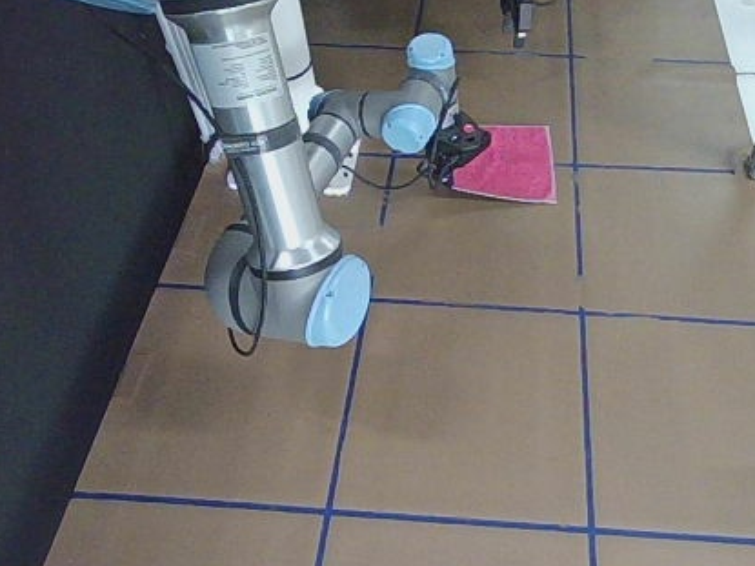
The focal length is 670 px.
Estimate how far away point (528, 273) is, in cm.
128.9
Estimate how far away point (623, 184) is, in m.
1.44
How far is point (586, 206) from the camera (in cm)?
139.4
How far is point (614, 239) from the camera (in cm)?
134.0
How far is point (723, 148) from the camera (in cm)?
149.8
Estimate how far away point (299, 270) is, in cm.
78.1
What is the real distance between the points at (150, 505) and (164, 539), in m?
0.06
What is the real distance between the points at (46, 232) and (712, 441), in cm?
110.5
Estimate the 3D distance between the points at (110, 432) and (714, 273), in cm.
110.9
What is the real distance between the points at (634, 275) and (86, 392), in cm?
104.6
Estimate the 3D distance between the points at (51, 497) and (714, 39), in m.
1.81
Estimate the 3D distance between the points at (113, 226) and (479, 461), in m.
0.82
